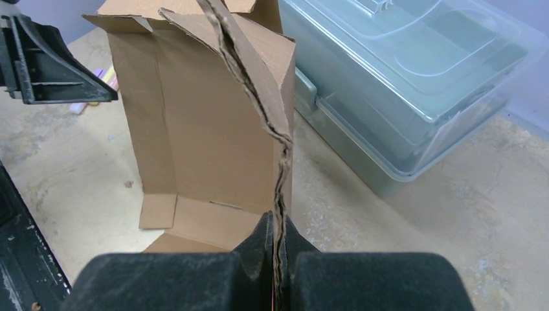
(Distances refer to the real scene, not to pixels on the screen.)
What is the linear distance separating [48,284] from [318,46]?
529 mm

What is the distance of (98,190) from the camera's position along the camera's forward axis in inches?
19.59

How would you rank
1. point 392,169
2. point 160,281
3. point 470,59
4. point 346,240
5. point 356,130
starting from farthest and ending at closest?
point 346,240
point 356,130
point 392,169
point 470,59
point 160,281

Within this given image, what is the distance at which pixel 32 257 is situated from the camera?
447 millimetres

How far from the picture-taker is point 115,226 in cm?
46.4

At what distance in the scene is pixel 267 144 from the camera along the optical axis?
0.380 m

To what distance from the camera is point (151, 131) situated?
417mm

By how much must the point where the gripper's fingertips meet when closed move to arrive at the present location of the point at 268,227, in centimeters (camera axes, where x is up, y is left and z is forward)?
(-0.1, 0.2, -3.6)

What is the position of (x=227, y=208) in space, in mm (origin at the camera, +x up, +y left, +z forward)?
(-80, 86, 462)

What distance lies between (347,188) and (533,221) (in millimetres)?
275

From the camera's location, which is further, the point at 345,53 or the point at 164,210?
the point at 164,210

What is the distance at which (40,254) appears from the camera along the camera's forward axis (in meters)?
0.450

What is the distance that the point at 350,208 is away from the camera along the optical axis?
17.57 inches

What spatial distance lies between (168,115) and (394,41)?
0.307m

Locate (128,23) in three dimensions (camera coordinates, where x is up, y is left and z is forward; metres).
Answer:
(0.150, 0.166, 0.306)

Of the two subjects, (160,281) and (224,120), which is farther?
(224,120)

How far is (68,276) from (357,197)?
47.1cm

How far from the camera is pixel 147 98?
388 millimetres

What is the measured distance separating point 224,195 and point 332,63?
255 mm

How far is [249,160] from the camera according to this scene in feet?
1.317

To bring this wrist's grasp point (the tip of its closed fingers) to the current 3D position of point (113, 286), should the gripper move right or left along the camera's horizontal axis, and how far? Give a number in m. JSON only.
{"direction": "left", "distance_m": 0.017}

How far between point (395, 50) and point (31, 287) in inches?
23.90

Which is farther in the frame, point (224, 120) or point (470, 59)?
point (224, 120)

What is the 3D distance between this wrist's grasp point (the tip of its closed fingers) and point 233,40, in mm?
92

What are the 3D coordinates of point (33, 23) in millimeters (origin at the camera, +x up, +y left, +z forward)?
(165, 298, 336)

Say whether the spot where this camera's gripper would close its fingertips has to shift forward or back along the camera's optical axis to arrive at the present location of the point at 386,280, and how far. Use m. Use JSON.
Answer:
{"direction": "back", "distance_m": 0.116}

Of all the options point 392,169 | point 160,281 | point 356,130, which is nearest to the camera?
point 160,281
